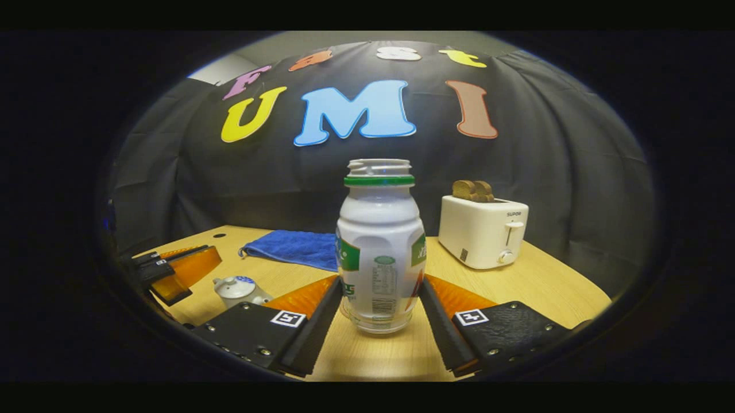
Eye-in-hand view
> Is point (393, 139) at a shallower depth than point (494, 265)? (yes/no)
no
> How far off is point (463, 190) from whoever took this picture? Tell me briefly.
Looking through the camera, point (463, 190) is about 32.7 cm away.
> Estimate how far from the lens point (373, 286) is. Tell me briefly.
Point (373, 286) is at a depth of 10.3 cm.
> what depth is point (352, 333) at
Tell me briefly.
Point (352, 333) appears at a camera distance of 15.3 cm.
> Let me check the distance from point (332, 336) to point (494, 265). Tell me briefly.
The straight-line distance between point (332, 336) and point (494, 265) is 30.3 cm.
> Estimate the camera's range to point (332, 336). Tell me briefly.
Point (332, 336) appears at a camera distance of 14.4 cm.
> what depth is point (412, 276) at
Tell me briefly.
The image puts point (412, 276) at a depth of 10.5 cm.
